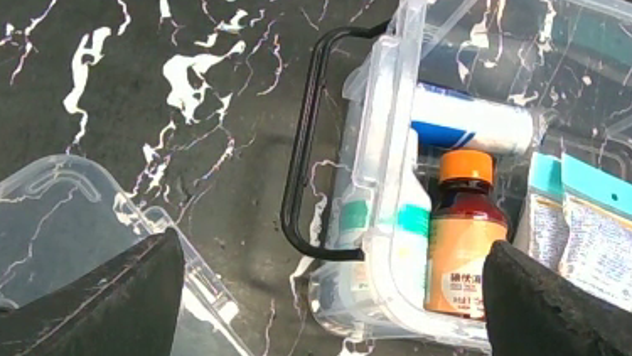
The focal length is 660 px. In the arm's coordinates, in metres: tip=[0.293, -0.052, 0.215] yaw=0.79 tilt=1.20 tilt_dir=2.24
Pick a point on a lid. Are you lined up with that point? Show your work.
Lid: pixel (58, 218)
Spot straight below the gripper: (221, 326)
Error right in the image ≈ -0.083 m
Error up in the image ≈ 0.050 m
Image right, in the arm's axes = (cos(yaw), sin(yaw)) = (cos(0.79), sin(0.79)) = (0.704, 0.710)
Image up, in the arm's axes = (-sin(yaw), cos(yaw)) = (-0.710, 0.704)
Move = error right · image right + error up · image up = -0.083 · (0.704, 0.710) + 0.050 · (-0.710, 0.704) = (-0.094, -0.024) m
New position = tip + move = (0.293, -0.052) + (-0.094, -0.024) = (0.199, -0.076) m
Distance to move = √((-0.094)² + (-0.024)²) = 0.097 m
Lined up (within 0.02 m)? 0.097 ≥ 0.02, so no
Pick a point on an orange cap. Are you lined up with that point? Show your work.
Orange cap: pixel (459, 162)
Spot straight below the gripper: (221, 326)
Error right in the image ≈ 0.118 m
Error up in the image ≈ 0.087 m
Image right, in the arm's axes = (cos(yaw), sin(yaw)) = (cos(0.79), sin(0.79)) = (0.704, 0.710)
Image up, in the arm's axes = (-sin(yaw), cos(yaw)) = (-0.710, 0.704)
Move = error right · image right + error up · image up = 0.118 · (0.704, 0.710) + 0.087 · (-0.710, 0.704) = (0.021, 0.145) m
New position = tip + move = (0.293, -0.052) + (0.021, 0.145) = (0.314, 0.093) m
Distance to move = √(0.021² + 0.145²) = 0.147 m
Lined up (within 0.02 m)? 0.147 ≥ 0.02, so no
